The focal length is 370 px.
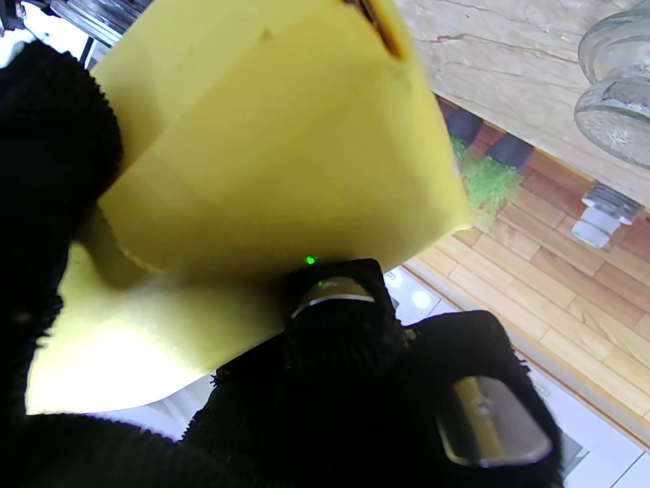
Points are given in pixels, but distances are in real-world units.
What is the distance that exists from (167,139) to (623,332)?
60.0cm

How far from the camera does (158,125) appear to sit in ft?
0.23

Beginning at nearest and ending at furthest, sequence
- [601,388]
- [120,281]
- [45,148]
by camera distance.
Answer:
[45,148] < [120,281] < [601,388]

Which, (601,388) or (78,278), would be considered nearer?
(78,278)

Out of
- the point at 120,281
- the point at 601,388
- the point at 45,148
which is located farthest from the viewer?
the point at 601,388

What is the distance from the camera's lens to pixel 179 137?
70 millimetres

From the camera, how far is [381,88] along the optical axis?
0.07 m

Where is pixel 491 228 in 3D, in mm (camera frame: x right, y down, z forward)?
(243, -23, 550)

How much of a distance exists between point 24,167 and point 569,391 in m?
0.61

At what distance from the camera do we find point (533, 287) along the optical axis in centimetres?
52.2

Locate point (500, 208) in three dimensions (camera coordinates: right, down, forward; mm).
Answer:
(256, -51, 550)

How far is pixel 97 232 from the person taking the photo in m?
0.08

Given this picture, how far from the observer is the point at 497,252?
54.4 centimetres

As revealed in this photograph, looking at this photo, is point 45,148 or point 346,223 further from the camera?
point 346,223

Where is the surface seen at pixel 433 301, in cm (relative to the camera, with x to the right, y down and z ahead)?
(16.4, 8.7, 56.4)

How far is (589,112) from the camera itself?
0.19 metres

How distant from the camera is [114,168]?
7.3 cm

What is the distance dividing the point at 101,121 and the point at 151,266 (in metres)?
0.03

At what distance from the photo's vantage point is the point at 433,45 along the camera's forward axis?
35.3 centimetres

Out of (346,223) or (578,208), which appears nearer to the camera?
(346,223)

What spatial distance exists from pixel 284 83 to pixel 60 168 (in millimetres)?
42

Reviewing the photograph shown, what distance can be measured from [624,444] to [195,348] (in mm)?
595
